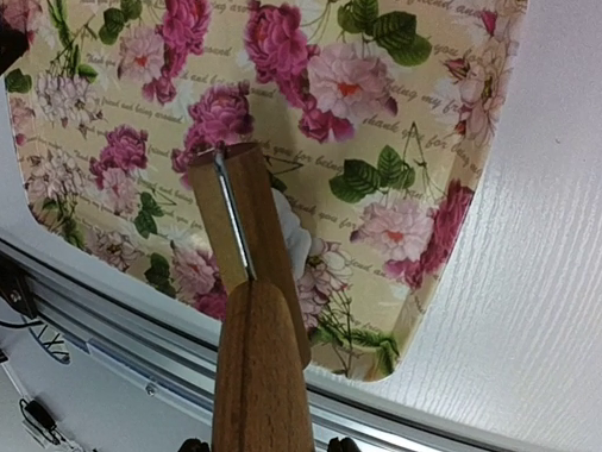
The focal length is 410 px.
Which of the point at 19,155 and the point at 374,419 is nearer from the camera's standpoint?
the point at 374,419

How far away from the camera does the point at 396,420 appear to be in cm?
23.6

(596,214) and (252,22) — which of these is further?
(252,22)

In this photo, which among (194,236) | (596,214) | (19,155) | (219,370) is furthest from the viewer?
(19,155)

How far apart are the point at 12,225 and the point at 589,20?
1.524 feet

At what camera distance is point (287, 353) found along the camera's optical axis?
4.61 inches

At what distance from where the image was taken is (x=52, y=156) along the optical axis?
25.8 centimetres

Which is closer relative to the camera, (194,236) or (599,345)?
(599,345)

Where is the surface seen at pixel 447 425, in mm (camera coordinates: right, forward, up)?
(91, 218, -119)

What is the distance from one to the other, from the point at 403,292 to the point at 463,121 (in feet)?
0.273

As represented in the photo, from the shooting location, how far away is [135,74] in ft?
0.630

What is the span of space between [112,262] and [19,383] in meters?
0.635

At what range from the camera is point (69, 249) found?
30.9cm

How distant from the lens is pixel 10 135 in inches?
10.85

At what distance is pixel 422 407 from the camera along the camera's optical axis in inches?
8.65

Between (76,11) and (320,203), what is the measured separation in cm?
17.8

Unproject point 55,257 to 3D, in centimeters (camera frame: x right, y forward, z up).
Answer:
(-22.4, 32.8, -2.7)

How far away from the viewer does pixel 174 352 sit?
0.286 meters

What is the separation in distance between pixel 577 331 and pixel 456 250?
74 mm

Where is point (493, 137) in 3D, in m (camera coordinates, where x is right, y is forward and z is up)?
(0.071, 0.139, 0.033)

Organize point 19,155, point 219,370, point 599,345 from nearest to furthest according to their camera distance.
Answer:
point 219,370, point 599,345, point 19,155

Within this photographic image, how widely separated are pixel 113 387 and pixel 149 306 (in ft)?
0.532

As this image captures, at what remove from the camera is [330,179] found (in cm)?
17.6
